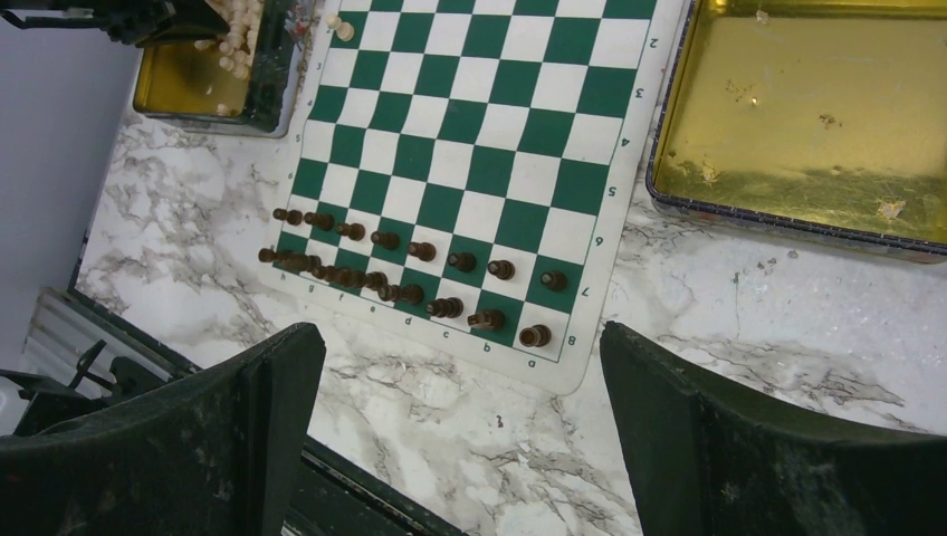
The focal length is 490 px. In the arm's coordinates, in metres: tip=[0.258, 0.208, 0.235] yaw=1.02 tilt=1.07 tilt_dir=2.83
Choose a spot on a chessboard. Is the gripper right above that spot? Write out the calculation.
Chessboard: at (445, 233)
Going straight down, the gripper lands at: (594, 336)
Gap right in the image: about -0.118 m
Gap up in the image: about 0.086 m
Image right, in the arm's axes = (cos(yaw), sin(yaw)) = (cos(1.02), sin(1.02)) = (0.523, 0.852)
Image up, in the arm's axes = (-sin(yaw), cos(yaw)) = (-0.852, 0.523)
Move = gap right * image right + gap up * image up = -0.118 * (0.523, 0.852) + 0.086 * (-0.852, 0.523) = (-0.135, -0.056) m
Target = tip + move = (0.258, 0.208) + (-0.135, -0.056) = (0.123, 0.152) m
Distance to move = sqrt((-0.135)^2 + (-0.056)^2) = 0.146 m
Lined up (within 0.02 m)? 0.146 >= 0.02, so no
